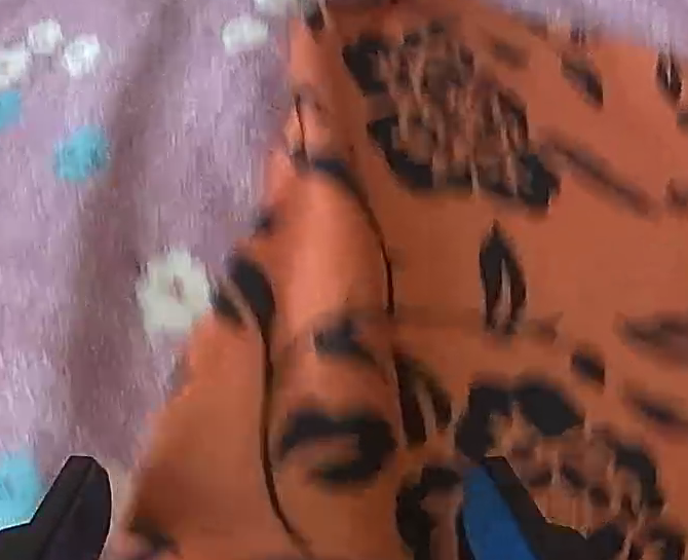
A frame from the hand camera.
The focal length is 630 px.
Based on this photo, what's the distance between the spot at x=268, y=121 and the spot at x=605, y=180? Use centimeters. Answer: Approximately 12.0 cm.
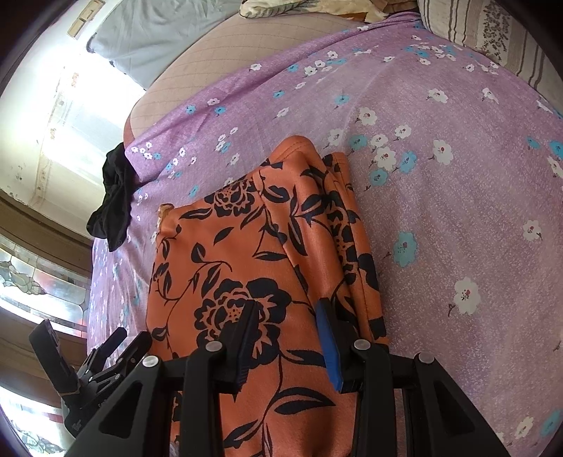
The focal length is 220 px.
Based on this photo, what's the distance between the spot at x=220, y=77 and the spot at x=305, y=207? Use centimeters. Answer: Approximately 40.6 cm.
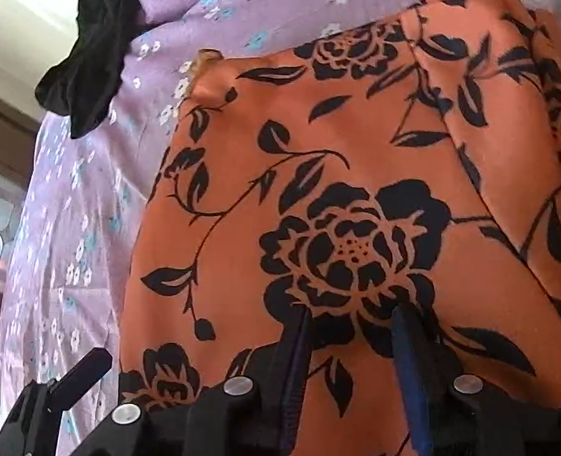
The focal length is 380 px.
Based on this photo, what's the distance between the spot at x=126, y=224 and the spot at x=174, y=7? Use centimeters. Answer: Approximately 37.0 cm.
